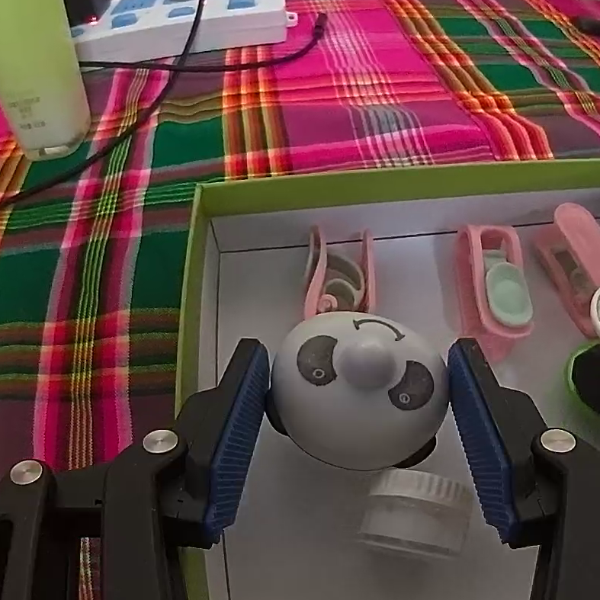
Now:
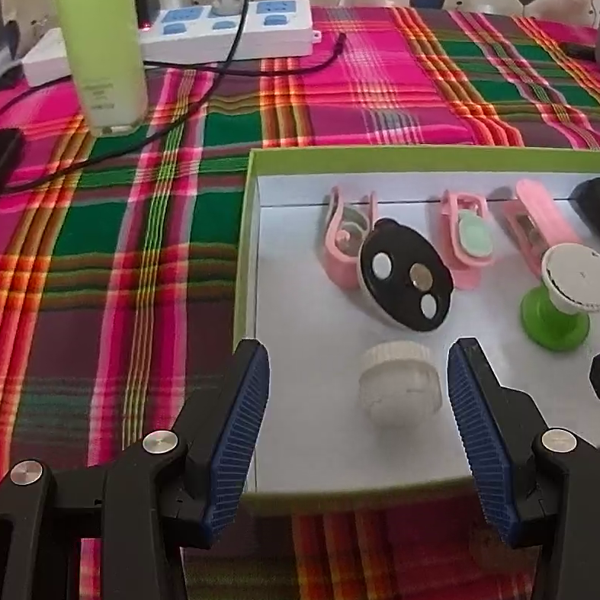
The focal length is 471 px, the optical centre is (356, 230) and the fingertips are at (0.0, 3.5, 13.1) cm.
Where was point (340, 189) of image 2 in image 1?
[322, 230]
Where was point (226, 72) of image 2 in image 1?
[183, 69]
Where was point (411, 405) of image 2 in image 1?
[425, 555]
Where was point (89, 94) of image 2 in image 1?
[15, 112]
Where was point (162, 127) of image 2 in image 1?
[105, 144]
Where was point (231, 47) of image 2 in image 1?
[188, 38]
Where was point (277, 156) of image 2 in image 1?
[235, 191]
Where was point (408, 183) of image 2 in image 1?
[410, 213]
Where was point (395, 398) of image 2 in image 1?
[404, 541]
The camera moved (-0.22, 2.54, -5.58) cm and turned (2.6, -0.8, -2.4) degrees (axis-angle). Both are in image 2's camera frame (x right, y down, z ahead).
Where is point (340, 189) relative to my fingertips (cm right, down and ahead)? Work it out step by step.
Same point in image 1: (322, 230)
Lens distortion: small
Corrected for the turn = (322, 230) rotated by (-2.6, 0.8, 2.4) degrees = (328, 250)
Parallax in y = 250 - 189 = 61 px
Pixels from centre = 250 - 230 = 20 px
Depth = (focal length × move down - pixels from centre × move ahead) / parallax = (471 × 2.54 - 20 × (-5.58)) / 61 = (1196.34 - (-111.6)) / 61 = 1307.94 / 61 = 21.4 cm
Right of the camera = (x - centre x) × depth / focal length = (340 - 356) × 21.4 / 471 = -0.7 cm
Down from the camera = (y - centre y) × depth / focal length = (189 - 230) × 21.4 / 471 = -1.9 cm
From the fingertips = (right, down, depth) - fingertips = (-0.7, -1.9, 21.4) - (0.0, 3.5, 13.1) = (-0.7, -5.4, 8.3) cm
Between the fingers? no
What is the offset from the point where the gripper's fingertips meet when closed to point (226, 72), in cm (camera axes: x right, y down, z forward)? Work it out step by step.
Same point in image 1: (183, 69)
Lens distortion: too large to triangulate
Depth ≈ 30.4 cm
Right of the camera ≈ -9.0 cm
Down from the camera ≈ -10.9 cm
From the fingertips = (right, down, depth) - fingertips = (-9.0, -10.9, 30.4) - (0.0, 3.5, 13.1) = (-9.0, -14.4, 17.3) cm
Between the fingers? no
